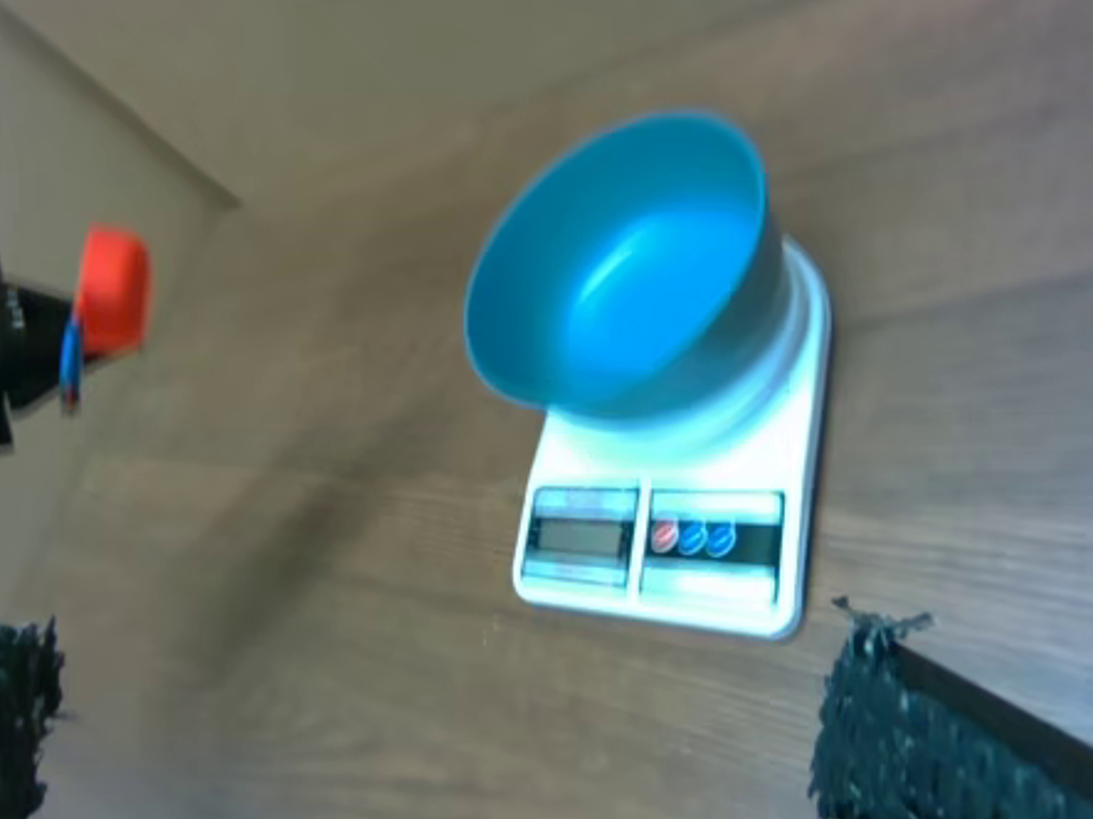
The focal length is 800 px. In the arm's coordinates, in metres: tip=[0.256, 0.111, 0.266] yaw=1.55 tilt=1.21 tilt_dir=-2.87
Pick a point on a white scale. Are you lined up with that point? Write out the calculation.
White scale: pixel (664, 519)
Where the gripper would land if lowered straight down: below the picture
Error right in the picture ≈ -0.069 m
Error up in the picture ≈ 0.161 m
Picture right, in the arm's axes = (cos(yaw), sin(yaw)) = (cos(1.55), sin(1.55)) = (0.021, 1.000)
Picture up, in the arm's axes = (-sin(yaw), cos(yaw)) = (-1.000, 0.021)
Move = error right × picture right + error up × picture up = -0.069 × (0.021, 1.000) + 0.161 × (-1.000, 0.021) = (-0.162, -0.066) m
New position = tip + move = (0.256, 0.111) + (-0.162, -0.066) = (0.094, 0.045) m
Distance to move = √((-0.162)² + (-0.066)²) = 0.175 m
Lined up (within 0.02 m)? 0.175 ≥ 0.02, so no
